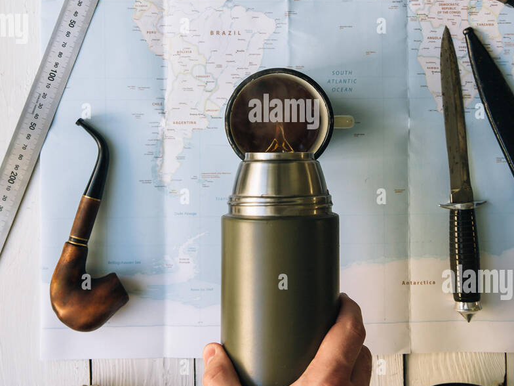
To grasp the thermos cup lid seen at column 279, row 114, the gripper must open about 9 cm.
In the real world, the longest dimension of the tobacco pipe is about 18 cm.
